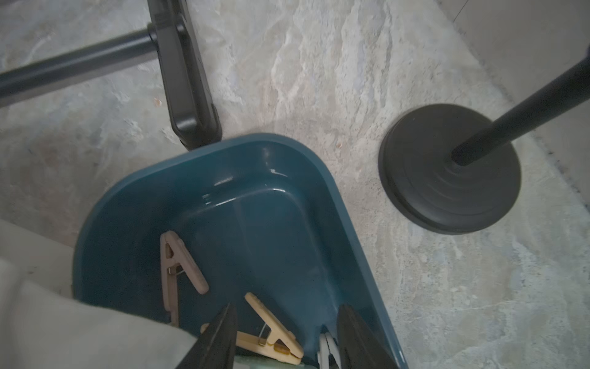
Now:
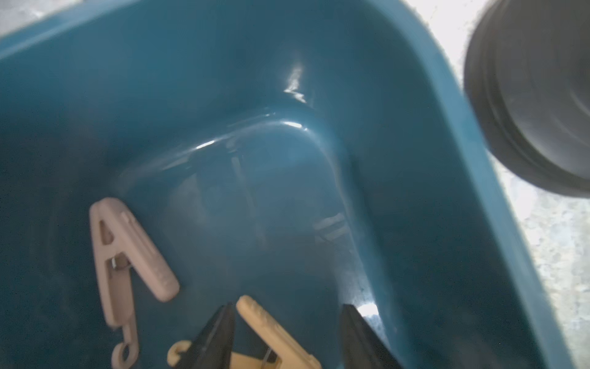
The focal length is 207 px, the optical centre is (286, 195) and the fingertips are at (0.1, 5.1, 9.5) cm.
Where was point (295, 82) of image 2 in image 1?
[276, 168]
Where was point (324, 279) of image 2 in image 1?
[299, 282]
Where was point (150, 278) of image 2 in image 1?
[194, 279]
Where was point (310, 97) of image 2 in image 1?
[286, 175]
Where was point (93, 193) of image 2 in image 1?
[162, 227]
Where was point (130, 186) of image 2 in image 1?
[181, 224]
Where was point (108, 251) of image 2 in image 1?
[169, 262]
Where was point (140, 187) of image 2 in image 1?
[187, 225]
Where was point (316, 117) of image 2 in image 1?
[291, 184]
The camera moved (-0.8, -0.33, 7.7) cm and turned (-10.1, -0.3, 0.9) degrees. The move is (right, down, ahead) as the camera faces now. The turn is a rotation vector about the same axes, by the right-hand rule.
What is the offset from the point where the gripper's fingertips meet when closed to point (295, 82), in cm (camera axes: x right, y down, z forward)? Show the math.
Match in image 1: (276, 168)
Lens distortion: small
With the camera's turn undone = (276, 168) rotated by (10.1, 0.3, -0.9) degrees = (276, 130)
Disparity in y = 130 - 82 = 48 px
Pixels from centre = 130 - 195 = -65 px
Depth = (focal length * move down - pixels from centre * move ahead) / disparity = (207 * (-0.33) - (-65) * 7.7) / 48 = (-68.31 - (-500.5)) / 48 = 432.19 / 48 = 9.0 cm
Right of the camera ~ 0.4 cm
Down from the camera ~ -4.6 cm
From the fingertips = (right, down, depth) - fingertips = (0.4, -4.6, 9.0) - (0.1, 5.1, 9.5) = (0.3, -9.7, -0.5) cm
Between the fingers? no
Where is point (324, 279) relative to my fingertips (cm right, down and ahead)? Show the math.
Match in image 1: (299, 282)
Lens distortion: small, but non-square pixels can throw off triangulation
Depth ~ 10.7 cm
Right of the camera ~ 2.0 cm
Down from the camera ~ 4.1 cm
From the fingertips = (right, down, depth) - fingertips = (2.0, 4.1, 10.7) - (0.1, 5.1, 9.5) = (1.9, -1.0, 1.2) cm
Between the fingers? no
